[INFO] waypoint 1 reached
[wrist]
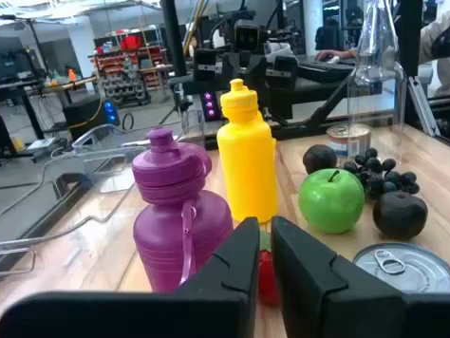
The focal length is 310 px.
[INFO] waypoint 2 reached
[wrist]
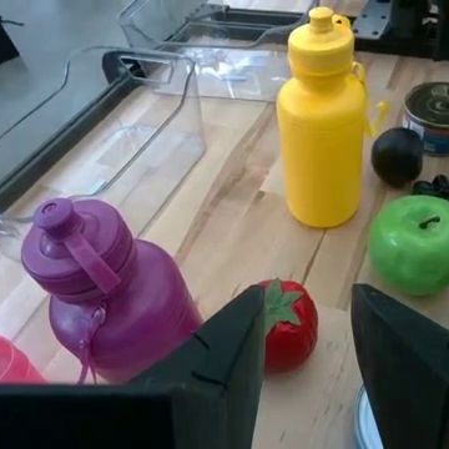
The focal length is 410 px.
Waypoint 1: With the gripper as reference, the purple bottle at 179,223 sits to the left.
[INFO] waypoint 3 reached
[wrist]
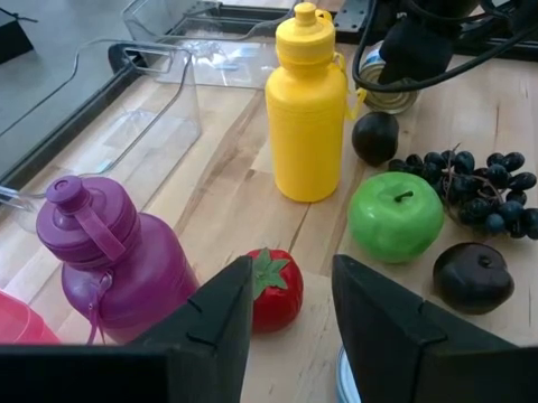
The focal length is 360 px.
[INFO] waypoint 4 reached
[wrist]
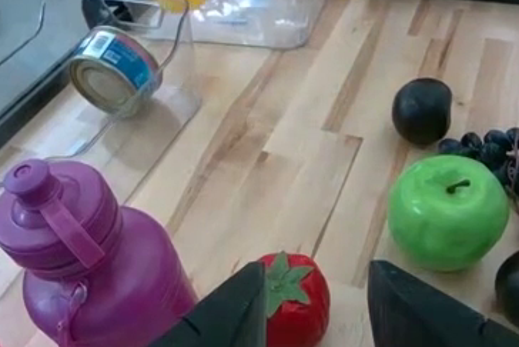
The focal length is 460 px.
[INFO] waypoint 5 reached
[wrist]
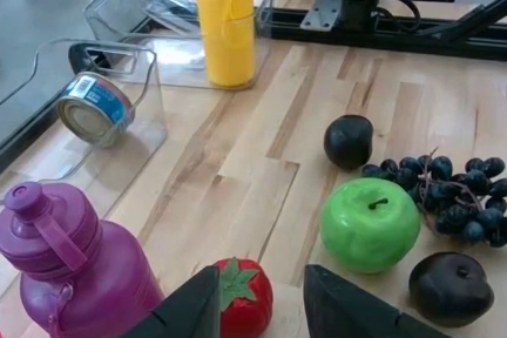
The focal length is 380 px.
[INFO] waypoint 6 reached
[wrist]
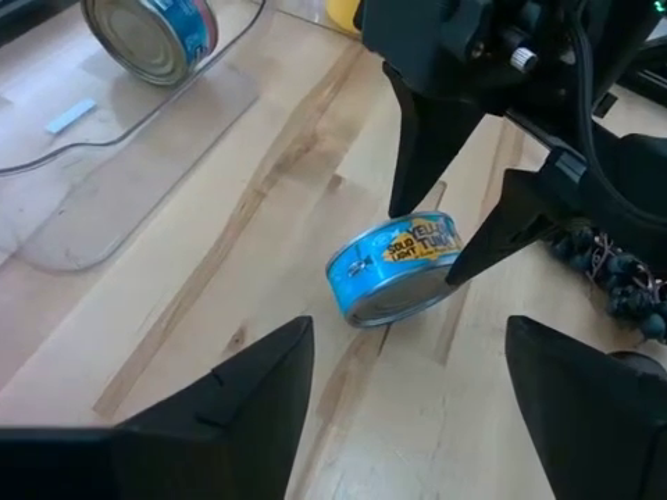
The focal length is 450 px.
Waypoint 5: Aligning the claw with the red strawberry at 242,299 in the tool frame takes 2 mm to the left and 97 mm down.
